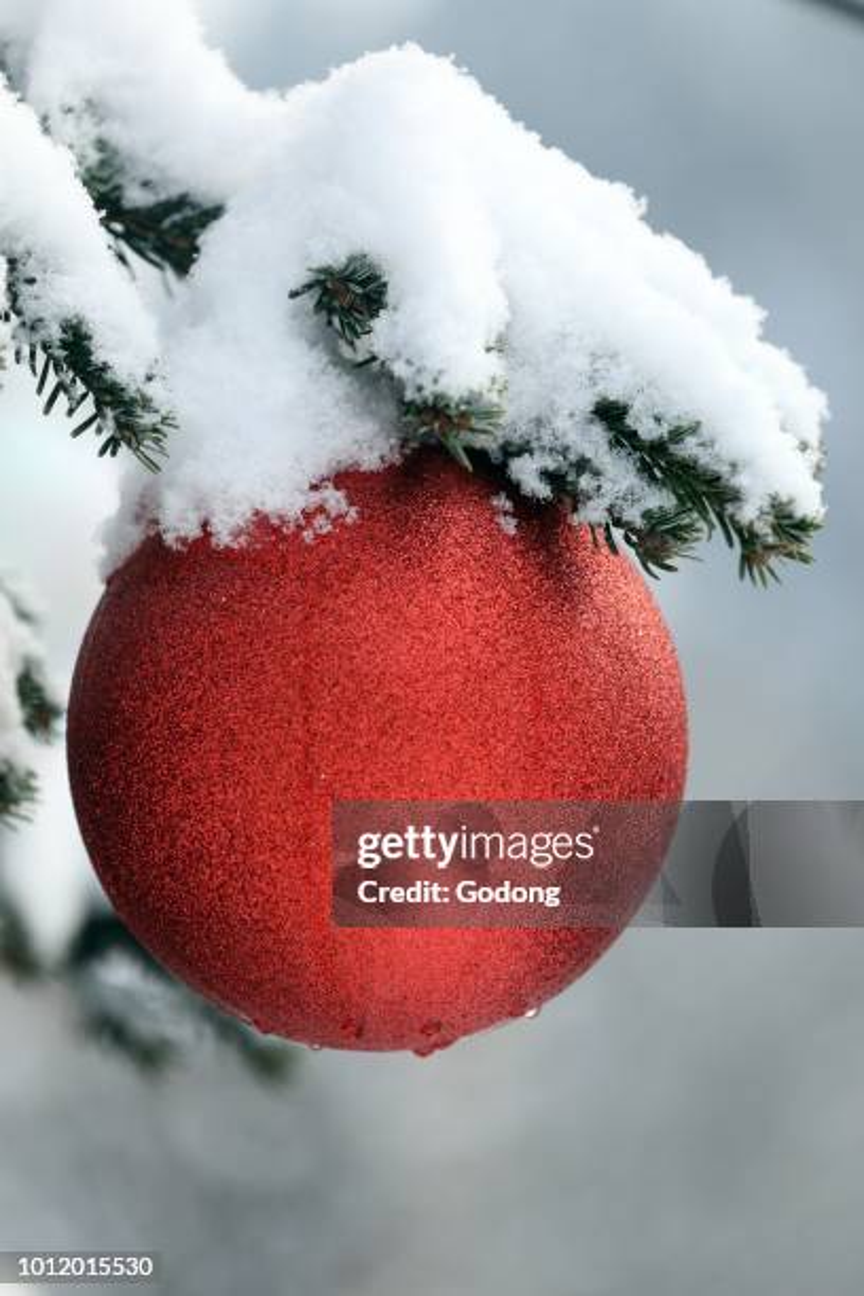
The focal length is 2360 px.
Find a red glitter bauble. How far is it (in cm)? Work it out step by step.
Location: (361, 723)
Opposite edges: (111, 892), (636, 574)
Size in the image = √((636 − 111)² + (892 − 574)²) = 614 px
Physical size ≈ 9.9 cm
Distance = focal length × physical size / size in the image = 2360 × 9.9 / 614 = 38.1 cm
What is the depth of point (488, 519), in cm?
38.3
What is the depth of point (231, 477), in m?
0.385
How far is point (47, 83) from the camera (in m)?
0.464
